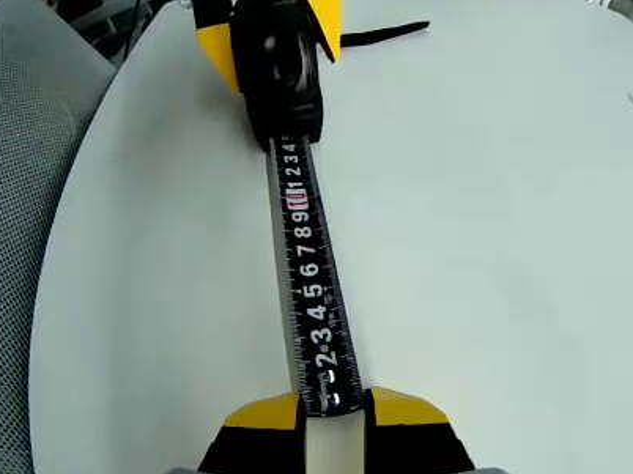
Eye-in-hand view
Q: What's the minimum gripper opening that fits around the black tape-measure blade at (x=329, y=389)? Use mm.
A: 22 mm
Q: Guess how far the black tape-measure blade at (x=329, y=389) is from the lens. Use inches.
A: 4.5 in
